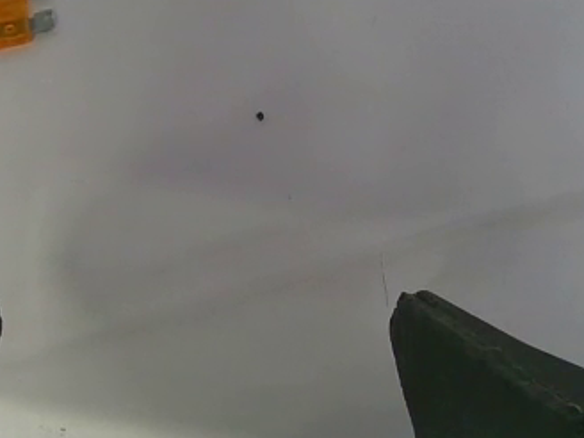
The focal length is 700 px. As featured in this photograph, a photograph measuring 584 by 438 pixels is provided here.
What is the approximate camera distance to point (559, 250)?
172 millimetres

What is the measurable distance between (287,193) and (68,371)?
70 mm

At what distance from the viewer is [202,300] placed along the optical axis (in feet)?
0.557

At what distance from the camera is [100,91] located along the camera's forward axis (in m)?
0.172

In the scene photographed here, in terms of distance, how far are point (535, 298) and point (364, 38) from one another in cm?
7.4

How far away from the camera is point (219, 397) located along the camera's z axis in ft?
0.553

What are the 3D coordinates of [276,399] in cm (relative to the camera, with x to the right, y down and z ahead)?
(-0.4, 4.3, 16.9)

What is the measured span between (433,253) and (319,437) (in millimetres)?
51

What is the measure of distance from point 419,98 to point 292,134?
0.031 metres

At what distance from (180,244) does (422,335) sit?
0.065m

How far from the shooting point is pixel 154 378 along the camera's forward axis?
6.63 inches

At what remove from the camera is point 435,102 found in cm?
17.3

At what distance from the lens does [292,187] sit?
172 mm

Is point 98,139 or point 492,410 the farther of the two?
point 98,139

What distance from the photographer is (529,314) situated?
17.1 centimetres

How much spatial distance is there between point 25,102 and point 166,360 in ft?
0.243

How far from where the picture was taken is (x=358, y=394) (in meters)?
0.169

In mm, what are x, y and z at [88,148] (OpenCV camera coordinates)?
(-51, -18, 171)

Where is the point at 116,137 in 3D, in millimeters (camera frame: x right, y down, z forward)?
(-44, -20, 171)

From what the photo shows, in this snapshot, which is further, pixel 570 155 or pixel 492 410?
pixel 570 155
